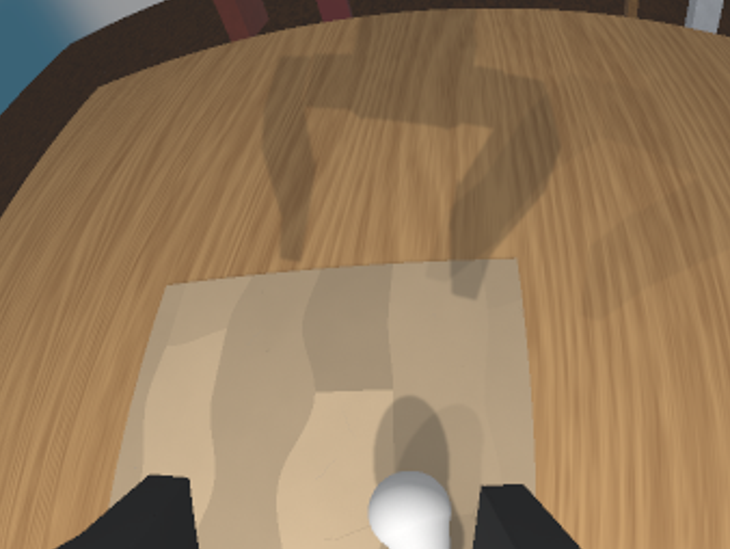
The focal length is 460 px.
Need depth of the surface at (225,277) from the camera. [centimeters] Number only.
25.7
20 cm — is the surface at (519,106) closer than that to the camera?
nope
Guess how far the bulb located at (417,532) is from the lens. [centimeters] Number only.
13.3
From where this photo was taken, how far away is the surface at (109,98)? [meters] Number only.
0.503
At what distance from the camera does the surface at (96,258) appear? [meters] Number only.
0.303
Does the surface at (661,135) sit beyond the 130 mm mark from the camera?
yep
